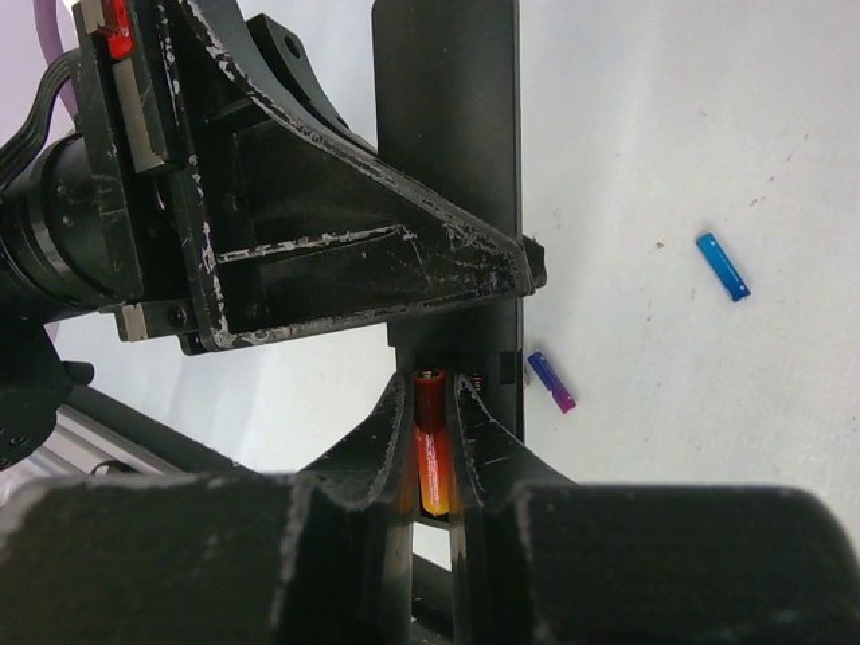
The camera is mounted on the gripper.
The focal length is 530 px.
If a pointer landed on the red-orange battery located at x=432, y=429 when it was meant for the blue battery located at x=712, y=251, which direction would correct it, right or left?
Options: left | right
right
If you number the objects in this photo along a horizontal line so that the red-orange battery located at x=432, y=429 gets a larger number than the blue battery located at x=712, y=251, do you start counting from the right or left?
Options: left | right
right
Picture a shutter sliding down over the image from the top. Which gets covered first: the red-orange battery located at x=432, y=429 or the blue battery located at x=712, y=251?
Options: the blue battery | the red-orange battery
the blue battery
Scanning this photo from top to bottom, which do you reach first, the blue battery located at x=712, y=251 or the red-orange battery located at x=432, y=429?
Options: the red-orange battery | the blue battery
the blue battery
To stretch a string straight from the camera to one object, which needs the shorter string, the blue battery located at x=712, y=251 or the red-orange battery located at x=432, y=429?
Options: the red-orange battery | the blue battery
the red-orange battery
